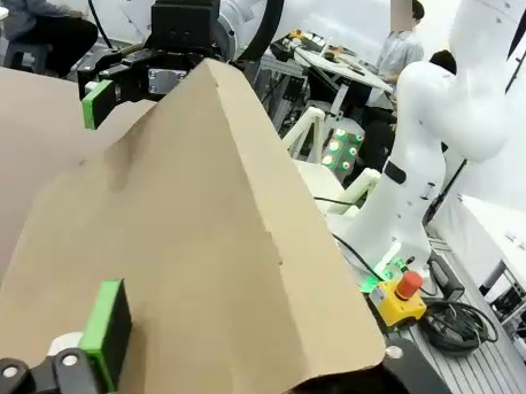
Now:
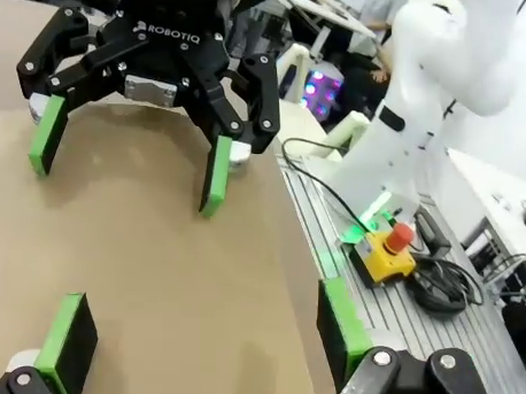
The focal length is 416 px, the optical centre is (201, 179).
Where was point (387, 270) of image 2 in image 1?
[399, 315]
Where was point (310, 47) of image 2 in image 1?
[330, 105]
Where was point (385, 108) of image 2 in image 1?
[389, 162]
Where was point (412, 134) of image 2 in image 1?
[414, 186]
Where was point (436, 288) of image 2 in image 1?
[450, 329]
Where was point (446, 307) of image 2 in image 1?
[459, 346]
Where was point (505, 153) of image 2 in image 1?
out of view
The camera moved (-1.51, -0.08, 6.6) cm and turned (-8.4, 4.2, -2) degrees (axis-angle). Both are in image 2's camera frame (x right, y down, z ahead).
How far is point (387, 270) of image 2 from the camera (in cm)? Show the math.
Same point in image 1: (399, 315)
Lens distortion: too large to triangulate
Depth by eye ~ 59.0 cm
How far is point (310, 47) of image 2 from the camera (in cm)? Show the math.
Same point in image 1: (330, 105)
Lens distortion: too large to triangulate
Depth by eye ~ 235.0 cm
